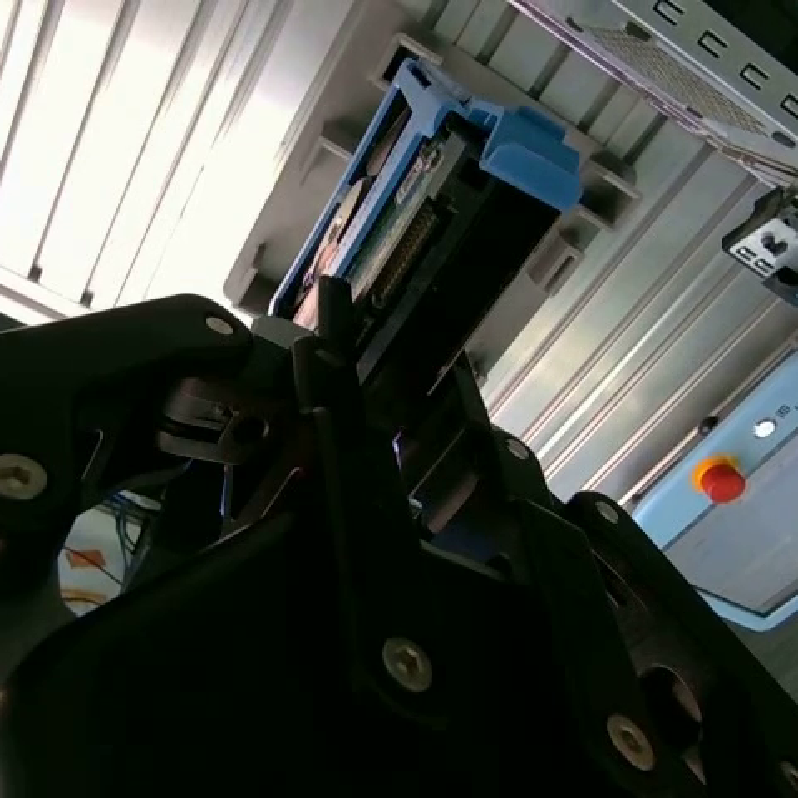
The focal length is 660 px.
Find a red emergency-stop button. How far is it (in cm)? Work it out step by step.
Location: (717, 481)
Edge pixels: (719, 456), (719, 504)
Span in the image = 504 - 456 = 48 px
True span ≈ 3.7 cm
Depth = focal length · true span / span in the image = 660 · 3.7 / 48 = 50.9 cm
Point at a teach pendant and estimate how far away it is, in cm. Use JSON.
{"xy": [787, 516], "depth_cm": 55.1}
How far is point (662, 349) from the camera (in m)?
0.502
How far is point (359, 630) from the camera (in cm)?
7.0
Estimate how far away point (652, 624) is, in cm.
10.2
